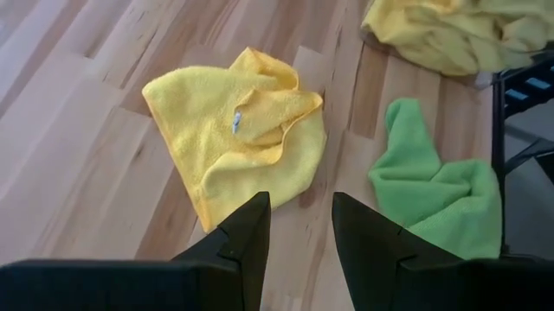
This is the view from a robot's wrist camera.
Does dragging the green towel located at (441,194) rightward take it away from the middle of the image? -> yes
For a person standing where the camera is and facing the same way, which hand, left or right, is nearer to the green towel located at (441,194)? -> right
